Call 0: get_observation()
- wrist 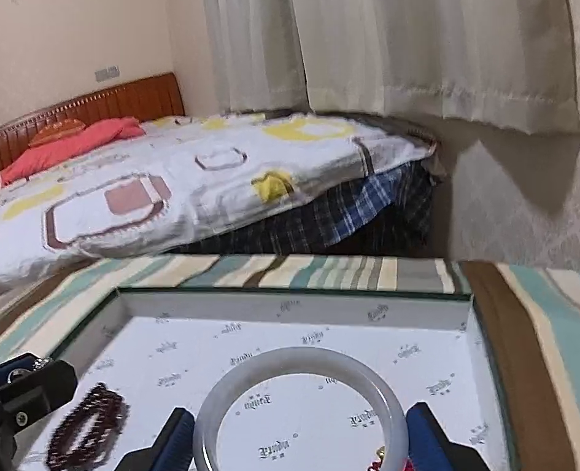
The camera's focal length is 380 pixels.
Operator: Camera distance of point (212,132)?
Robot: ~127.4 cm
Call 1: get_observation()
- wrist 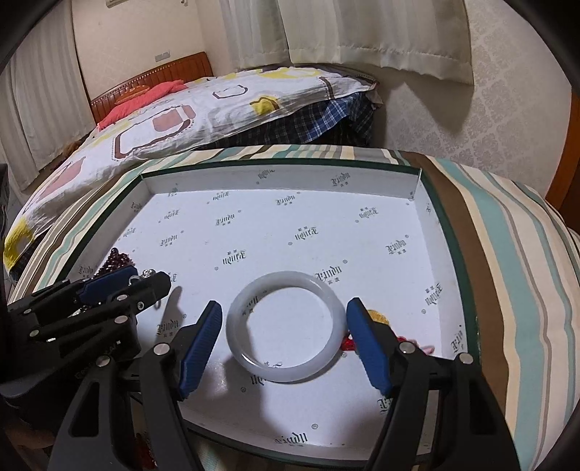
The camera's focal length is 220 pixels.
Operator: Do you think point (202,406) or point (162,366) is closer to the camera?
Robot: point (162,366)
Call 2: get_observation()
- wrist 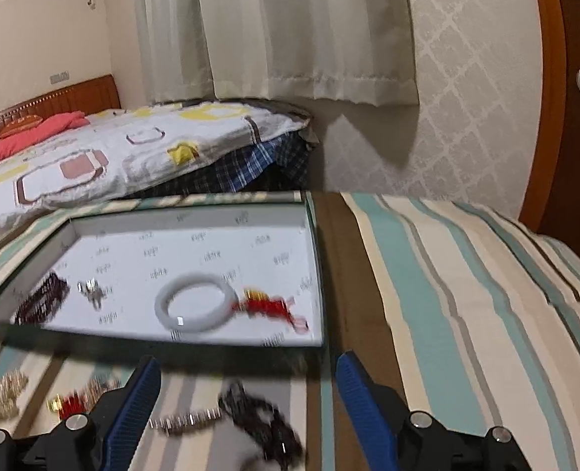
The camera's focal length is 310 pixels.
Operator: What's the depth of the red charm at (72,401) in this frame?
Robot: ~14.6 cm
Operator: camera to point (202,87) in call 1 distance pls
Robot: ~87.0 cm
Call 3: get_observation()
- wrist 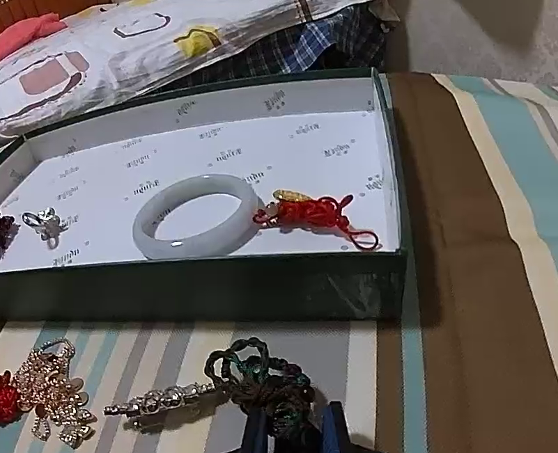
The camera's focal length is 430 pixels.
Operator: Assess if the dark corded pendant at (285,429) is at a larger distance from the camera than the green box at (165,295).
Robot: no
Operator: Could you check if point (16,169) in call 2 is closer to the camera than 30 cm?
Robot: no
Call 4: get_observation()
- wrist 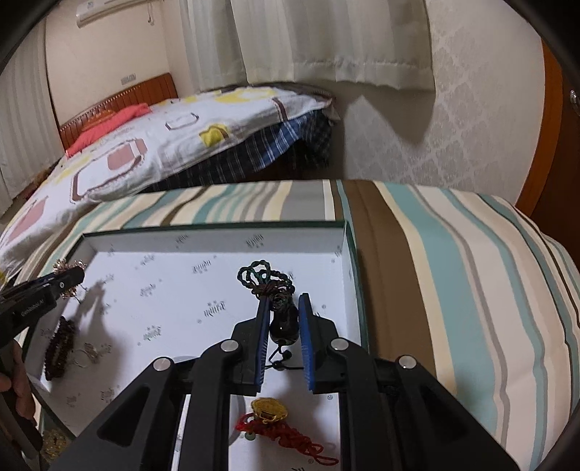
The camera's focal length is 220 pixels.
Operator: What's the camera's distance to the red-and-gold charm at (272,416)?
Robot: ~10.0 cm
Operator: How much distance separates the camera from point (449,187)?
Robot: ~53.7 cm
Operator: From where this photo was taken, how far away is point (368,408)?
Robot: ~4.7 cm
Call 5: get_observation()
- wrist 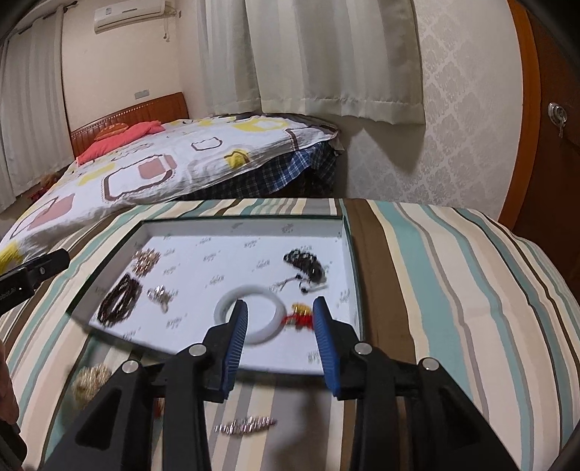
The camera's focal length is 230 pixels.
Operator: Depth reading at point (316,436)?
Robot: ~12.1 cm
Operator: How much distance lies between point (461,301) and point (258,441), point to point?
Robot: ~25.4 cm
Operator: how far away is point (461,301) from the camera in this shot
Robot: ~20.7 cm
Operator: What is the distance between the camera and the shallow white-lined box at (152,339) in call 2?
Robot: ~17.1 cm
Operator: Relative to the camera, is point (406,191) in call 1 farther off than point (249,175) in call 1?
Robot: no
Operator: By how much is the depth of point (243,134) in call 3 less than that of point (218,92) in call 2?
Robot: 85.1 cm
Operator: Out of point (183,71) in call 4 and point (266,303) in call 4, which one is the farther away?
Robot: point (183,71) in call 4
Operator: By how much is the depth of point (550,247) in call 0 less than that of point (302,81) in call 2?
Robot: 17.7 cm
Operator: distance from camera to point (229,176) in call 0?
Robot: ~78.1 cm
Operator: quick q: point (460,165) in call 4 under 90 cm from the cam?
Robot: yes
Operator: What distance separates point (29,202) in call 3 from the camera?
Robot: ~31.2 cm
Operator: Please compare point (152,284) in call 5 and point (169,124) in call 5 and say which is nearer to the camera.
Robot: point (152,284) in call 5
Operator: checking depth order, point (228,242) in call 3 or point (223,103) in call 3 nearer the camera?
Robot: point (228,242) in call 3
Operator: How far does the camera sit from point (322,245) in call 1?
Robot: ~16.7 cm
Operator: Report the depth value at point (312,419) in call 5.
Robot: ~13.4 cm
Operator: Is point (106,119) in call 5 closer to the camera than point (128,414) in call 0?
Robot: no
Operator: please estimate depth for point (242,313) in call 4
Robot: ~16.1 cm
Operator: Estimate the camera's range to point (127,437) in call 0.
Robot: ~21.3 cm
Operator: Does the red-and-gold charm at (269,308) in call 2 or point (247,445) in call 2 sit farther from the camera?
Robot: the red-and-gold charm at (269,308) in call 2
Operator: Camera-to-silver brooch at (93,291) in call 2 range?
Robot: ~25.4 cm
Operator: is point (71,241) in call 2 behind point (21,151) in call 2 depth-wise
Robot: no
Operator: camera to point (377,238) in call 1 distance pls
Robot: ~16.4 cm
